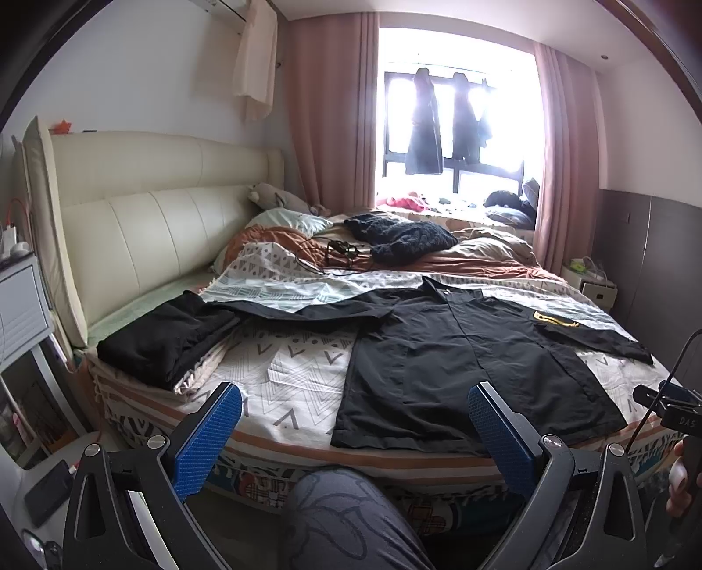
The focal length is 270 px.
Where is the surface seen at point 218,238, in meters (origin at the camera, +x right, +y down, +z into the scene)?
(-0.655, -0.321, 1.182)

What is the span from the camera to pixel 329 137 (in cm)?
166.1

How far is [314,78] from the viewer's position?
148.6 cm

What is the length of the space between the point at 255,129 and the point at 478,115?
1.984m

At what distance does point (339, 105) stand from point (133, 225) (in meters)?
1.573

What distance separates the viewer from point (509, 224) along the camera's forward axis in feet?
5.734

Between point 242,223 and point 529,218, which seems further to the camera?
point 529,218

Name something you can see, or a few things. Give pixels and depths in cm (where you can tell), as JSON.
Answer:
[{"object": "folded black garment", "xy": [172, 333], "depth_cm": 44.4}, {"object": "black clamp", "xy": [680, 415]}, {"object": "headboard", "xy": [145, 220], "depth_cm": 74.2}]

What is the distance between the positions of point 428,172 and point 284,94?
4.468 feet

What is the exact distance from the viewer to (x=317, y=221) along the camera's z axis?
134.7 centimetres

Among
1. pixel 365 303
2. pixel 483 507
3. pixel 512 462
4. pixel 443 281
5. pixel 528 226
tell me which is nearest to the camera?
pixel 512 462

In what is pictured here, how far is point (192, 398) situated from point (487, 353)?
0.611m

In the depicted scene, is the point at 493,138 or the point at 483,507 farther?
the point at 493,138

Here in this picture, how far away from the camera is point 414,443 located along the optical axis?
33.7 cm

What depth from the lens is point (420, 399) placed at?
1.372 ft

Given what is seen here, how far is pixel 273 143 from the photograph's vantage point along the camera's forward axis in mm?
1813

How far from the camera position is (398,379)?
0.474 m

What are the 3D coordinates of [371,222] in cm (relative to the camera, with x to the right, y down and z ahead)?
(10.4, -45.5, 145.8)
